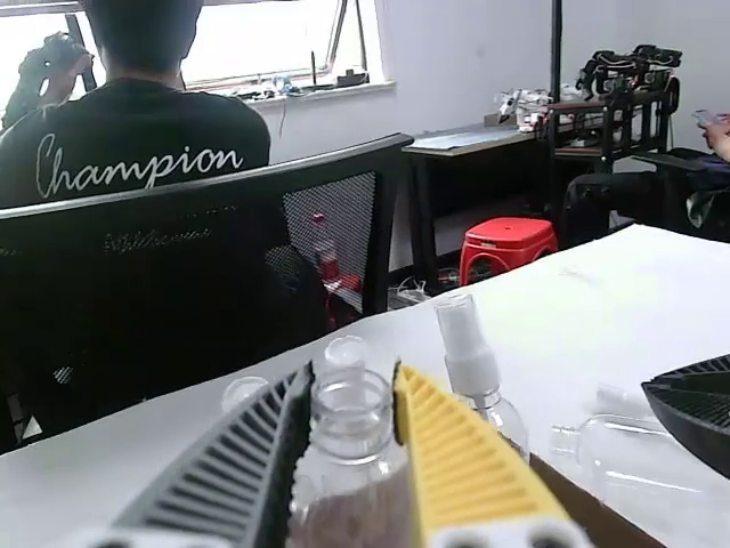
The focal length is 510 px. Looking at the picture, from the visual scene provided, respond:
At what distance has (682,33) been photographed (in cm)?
251.7

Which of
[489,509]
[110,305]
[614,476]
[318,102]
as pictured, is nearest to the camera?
[489,509]

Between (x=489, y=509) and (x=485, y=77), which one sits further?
(x=485, y=77)

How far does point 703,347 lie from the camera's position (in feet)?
1.552

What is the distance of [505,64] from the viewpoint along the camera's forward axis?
2.810 meters

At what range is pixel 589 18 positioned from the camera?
2.917 metres

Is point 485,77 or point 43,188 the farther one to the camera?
point 485,77

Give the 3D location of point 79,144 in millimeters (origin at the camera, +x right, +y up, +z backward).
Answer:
(-388, 181, -706)

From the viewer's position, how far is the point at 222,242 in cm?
62.0

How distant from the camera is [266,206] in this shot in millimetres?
611

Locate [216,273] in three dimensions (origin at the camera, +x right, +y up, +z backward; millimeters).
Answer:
(-183, 4, -643)

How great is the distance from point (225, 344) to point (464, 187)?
6.543 ft

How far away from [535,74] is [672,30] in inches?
26.43

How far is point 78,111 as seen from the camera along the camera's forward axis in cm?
71.1

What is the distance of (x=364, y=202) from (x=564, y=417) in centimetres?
36.5

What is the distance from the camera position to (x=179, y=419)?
0.513 m

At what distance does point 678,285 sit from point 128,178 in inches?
28.45

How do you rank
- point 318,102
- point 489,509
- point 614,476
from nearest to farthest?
1. point 489,509
2. point 614,476
3. point 318,102

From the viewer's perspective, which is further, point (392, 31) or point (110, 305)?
point (392, 31)

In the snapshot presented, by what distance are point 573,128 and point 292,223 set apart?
1.935 metres

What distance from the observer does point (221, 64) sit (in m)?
2.338

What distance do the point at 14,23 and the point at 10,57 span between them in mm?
130

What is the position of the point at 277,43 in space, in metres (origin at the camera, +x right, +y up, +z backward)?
(-0.397, 1.083, -2.405)
